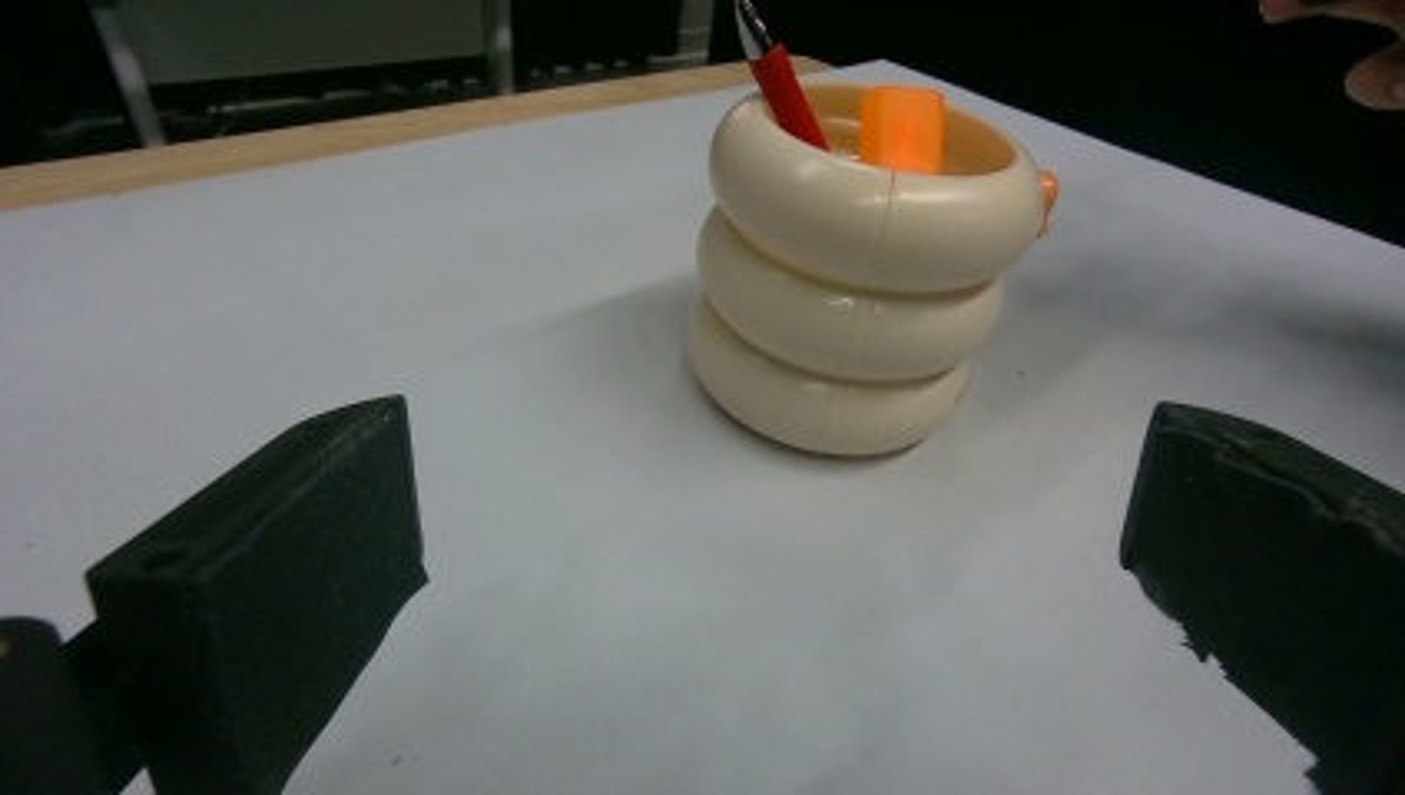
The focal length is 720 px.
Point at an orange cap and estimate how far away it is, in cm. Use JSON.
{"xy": [906, 110], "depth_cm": 23.3}
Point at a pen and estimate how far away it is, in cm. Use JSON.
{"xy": [767, 57], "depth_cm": 20.9}
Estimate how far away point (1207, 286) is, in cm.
39.0
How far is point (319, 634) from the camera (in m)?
0.070
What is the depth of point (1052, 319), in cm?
34.1
